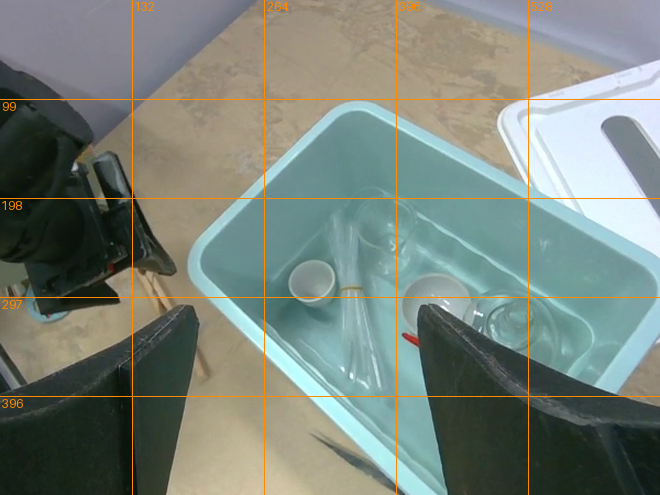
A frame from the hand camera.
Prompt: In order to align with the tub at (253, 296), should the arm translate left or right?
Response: Left

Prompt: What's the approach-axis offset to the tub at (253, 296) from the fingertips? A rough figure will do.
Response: 18 cm

